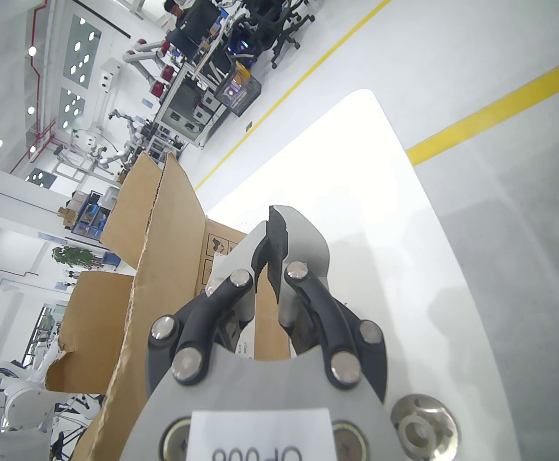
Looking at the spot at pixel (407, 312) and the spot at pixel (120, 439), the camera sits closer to the spot at pixel (120, 439).
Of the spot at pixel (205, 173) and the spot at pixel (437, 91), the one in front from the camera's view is the spot at pixel (437, 91).
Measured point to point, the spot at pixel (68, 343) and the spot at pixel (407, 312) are 56.0 cm apart.
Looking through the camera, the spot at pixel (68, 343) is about 37.5 cm away.
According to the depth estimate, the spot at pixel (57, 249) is 533.8 cm from the camera.
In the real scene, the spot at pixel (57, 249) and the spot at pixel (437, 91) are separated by 782.6 cm, point to point.
